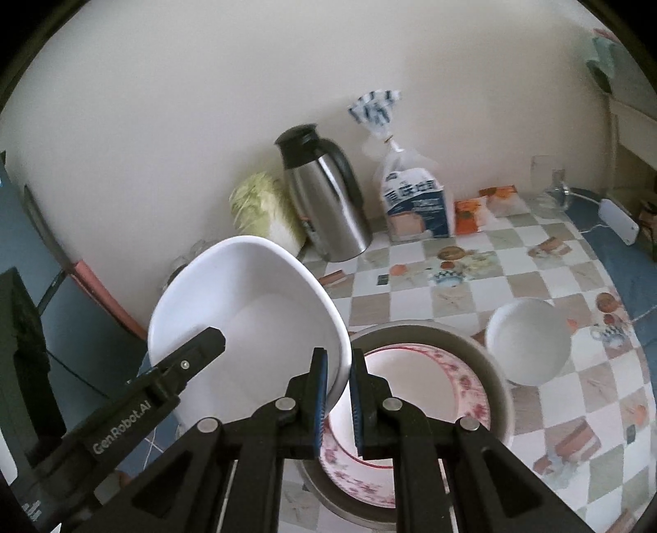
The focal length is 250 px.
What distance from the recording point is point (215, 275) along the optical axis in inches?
5.58

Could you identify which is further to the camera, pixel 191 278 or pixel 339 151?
pixel 339 151

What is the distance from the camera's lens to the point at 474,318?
323 mm

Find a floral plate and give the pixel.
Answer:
(451, 381)

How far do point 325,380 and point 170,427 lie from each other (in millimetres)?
489

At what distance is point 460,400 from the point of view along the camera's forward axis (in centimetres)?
23.0

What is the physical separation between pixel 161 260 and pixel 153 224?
17.0 cm

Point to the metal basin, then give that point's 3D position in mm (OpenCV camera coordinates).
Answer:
(490, 369), at (167, 85, 220)

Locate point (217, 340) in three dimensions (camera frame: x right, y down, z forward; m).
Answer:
(-0.072, 0.032, 0.143)

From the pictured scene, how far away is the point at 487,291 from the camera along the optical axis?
0.34m

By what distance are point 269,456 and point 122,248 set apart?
3.905 ft

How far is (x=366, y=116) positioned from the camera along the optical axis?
1.223ft

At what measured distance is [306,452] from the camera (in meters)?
0.07

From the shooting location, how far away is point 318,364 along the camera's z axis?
104 millimetres

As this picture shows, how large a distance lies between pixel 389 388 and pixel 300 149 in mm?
412

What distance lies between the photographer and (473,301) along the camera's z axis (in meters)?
0.34

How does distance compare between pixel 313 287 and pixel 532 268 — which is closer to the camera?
pixel 313 287

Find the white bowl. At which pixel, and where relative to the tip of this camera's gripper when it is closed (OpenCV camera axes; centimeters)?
(263, 312), offset (-5.0, -2.0, 4.0)

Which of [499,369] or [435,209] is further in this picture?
[435,209]

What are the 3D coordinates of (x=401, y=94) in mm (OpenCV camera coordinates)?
(131, -376, 365)
